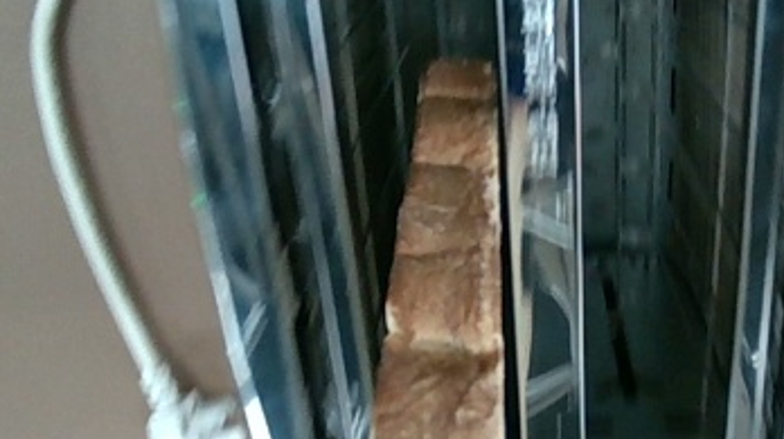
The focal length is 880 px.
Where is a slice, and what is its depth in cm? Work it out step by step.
Pixel: (447, 363)
Edge pixels: (372, 424), (503, 424)
Size in pixels = 503 - 372 = 131 px
Real size ~ 2.0 cm
Distance = focal length * real size / size in pixels = 880 * 2.0 / 131 = 13.4 cm
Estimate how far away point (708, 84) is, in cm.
19.2
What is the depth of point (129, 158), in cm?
37.9
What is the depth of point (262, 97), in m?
0.183
